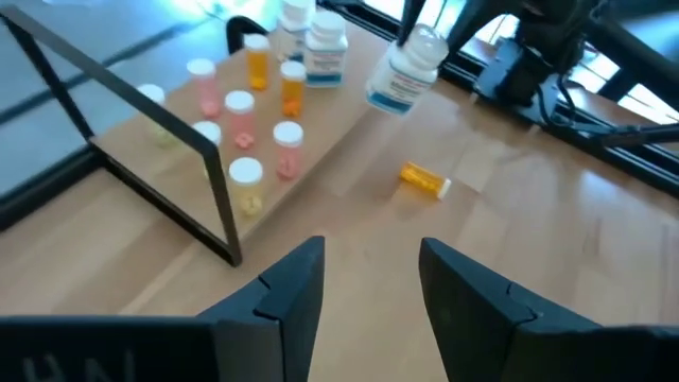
You point straight at the white bottle labelled Melatonin located at (295, 16) after moving 6.8cm to the left and 11.7cm up.
Relative to the camera, the white cap located at (246, 173) sits at a depth of 29.0cm.
Projected onto the approach axis, the distance from the fingertips to the white bottle labelled Melatonin located at (295, 16) comes to 36.9cm.
In the left-right direction, the white cap located at (246, 173) is displaced from the claw by 9.1cm to the left.
